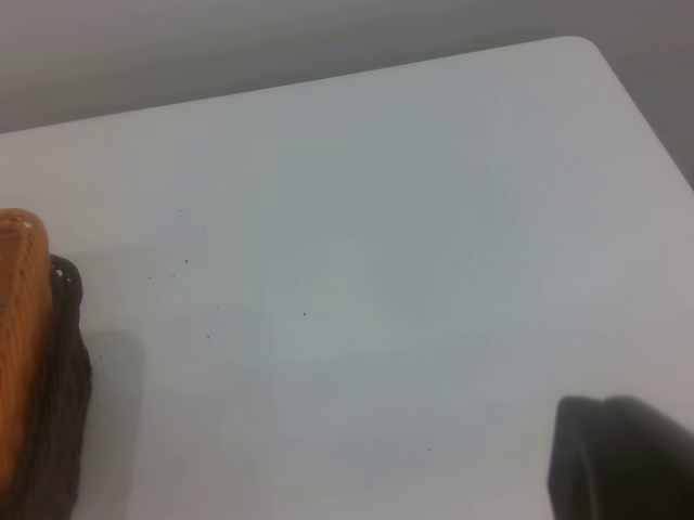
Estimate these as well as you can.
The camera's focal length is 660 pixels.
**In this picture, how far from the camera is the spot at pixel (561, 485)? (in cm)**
Approximately 12 cm

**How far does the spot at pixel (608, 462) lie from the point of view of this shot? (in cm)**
Approximately 10 cm

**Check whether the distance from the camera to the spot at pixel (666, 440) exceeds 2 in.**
Yes

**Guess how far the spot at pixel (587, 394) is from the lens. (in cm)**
Approximately 36 cm

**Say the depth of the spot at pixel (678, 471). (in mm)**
Approximately 97 mm

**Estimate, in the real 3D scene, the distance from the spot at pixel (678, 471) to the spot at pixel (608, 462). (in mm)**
Approximately 10 mm

